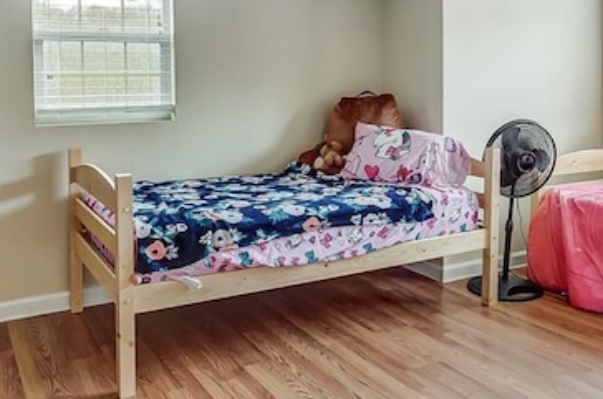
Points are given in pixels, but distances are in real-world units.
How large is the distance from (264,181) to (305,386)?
1553 mm

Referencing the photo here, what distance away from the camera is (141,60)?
12.8ft

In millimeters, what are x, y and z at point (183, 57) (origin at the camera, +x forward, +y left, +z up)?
(3978, 682, 818)

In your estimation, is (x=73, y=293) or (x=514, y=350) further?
(x=73, y=293)

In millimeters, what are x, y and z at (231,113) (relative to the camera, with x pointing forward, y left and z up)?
(4156, 426, 519)

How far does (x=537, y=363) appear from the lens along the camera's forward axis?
2883 millimetres

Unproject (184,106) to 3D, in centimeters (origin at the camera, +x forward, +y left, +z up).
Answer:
(400, 68, 54)

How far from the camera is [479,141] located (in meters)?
4.26

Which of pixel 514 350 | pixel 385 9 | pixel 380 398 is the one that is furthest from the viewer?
pixel 385 9

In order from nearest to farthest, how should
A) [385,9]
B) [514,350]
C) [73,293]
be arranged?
1. [514,350]
2. [73,293]
3. [385,9]

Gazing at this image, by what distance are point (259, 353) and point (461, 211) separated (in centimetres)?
135

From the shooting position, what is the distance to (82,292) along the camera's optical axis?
3726mm

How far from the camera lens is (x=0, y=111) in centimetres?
353

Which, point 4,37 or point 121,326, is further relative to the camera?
point 4,37

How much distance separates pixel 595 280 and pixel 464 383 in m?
1.33

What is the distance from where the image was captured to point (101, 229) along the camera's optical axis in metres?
2.93

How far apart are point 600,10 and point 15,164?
394 cm

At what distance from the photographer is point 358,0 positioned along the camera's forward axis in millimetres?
4560

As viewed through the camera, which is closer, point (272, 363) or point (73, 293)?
point (272, 363)

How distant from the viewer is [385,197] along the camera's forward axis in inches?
133

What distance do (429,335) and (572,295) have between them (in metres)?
0.97

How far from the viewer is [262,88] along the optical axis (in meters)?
4.25

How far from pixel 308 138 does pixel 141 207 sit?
5.42 feet
